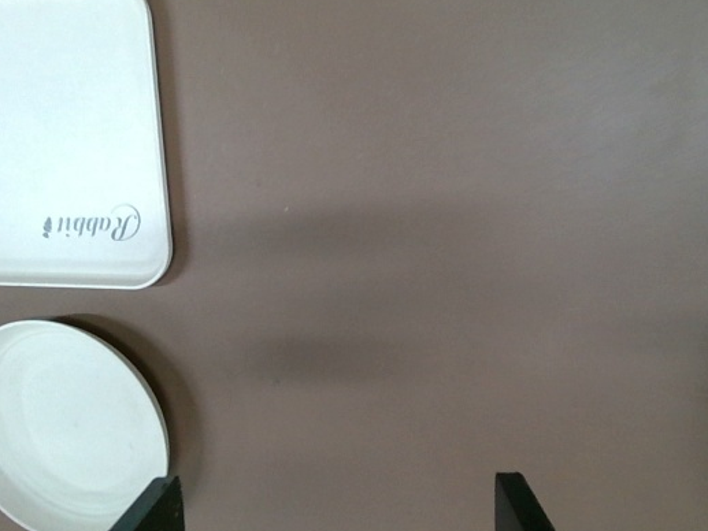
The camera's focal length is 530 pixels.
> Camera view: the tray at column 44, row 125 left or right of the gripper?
left
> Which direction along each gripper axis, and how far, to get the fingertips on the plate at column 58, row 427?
left: 257 millimetres, down: 90 millimetres, forward: 279 millimetres
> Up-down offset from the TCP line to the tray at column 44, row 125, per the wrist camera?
up: 155 millimetres
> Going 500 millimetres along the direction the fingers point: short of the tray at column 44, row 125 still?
no
